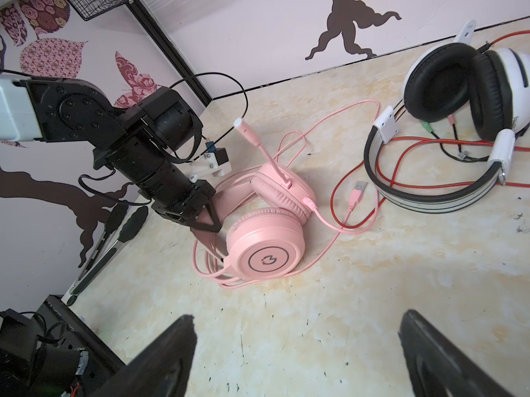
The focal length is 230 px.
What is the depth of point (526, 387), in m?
0.183
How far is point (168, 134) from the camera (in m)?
0.317
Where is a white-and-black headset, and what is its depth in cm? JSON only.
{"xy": [457, 74], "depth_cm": 32.0}
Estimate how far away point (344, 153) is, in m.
0.417
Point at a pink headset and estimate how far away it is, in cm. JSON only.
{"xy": [264, 240], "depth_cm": 27.2}
